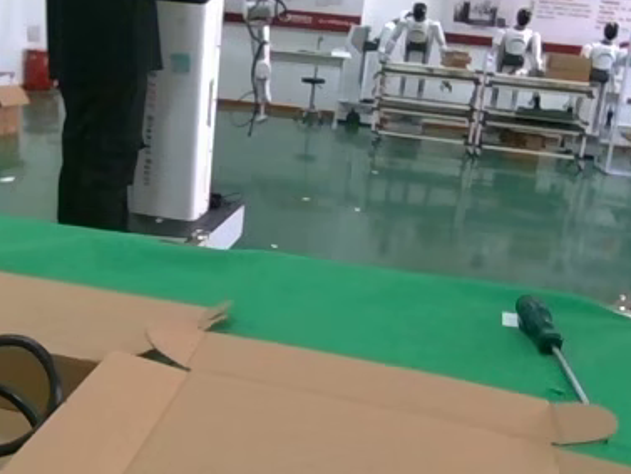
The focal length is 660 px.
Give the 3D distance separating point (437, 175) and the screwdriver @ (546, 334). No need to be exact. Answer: Somewhere around 459 centimetres.
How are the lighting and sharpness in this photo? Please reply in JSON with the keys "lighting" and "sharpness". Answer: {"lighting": "bright and fairly even, with reflections on the floor", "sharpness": "somewhat soft, with little fine detail in the background"}
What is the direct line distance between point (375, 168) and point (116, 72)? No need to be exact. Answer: Around 321 centimetres, point to point.
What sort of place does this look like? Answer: A robotics lab or workshop
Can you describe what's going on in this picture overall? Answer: An opened cardboard box with a black cable in it sits on a green-covered surface, with a screwdriver lying nearby. Behind it is a large room with a shiny green floor, where someone in dark clothes stands next to a tall white machine. Along the far side, several white humanoid robots stand behind metal-framed workbenches holding cardboard boxes.
